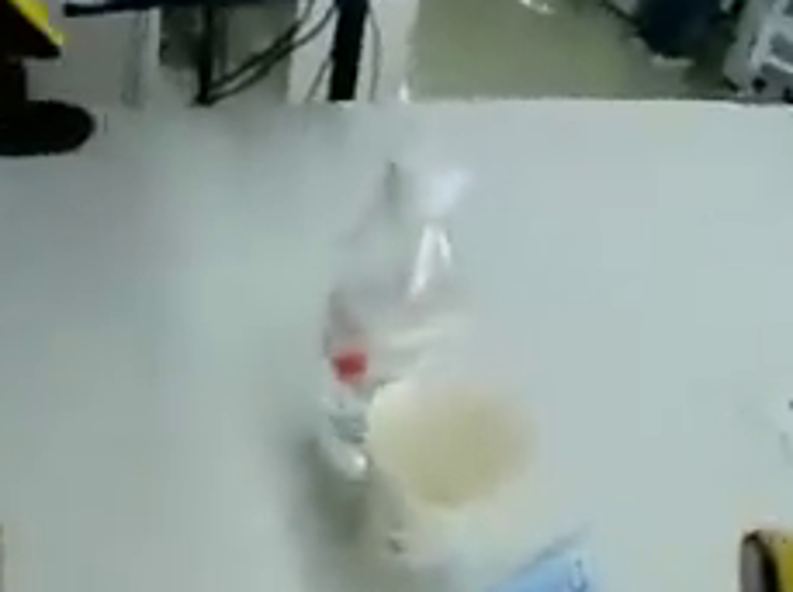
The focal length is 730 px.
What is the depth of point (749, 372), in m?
0.475
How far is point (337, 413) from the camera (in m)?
0.350
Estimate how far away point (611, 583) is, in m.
0.322
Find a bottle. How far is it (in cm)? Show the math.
Location: (399, 299)
Endpoints: (327, 318), (462, 323)
Span in the image = √((462 - 327)² + (323 - 318)²) = 135 px
Actual span ≈ 6.0 cm
Depth = focal length · actual span / span in the image = 730 · 6.0 / 135 = 32.4 cm
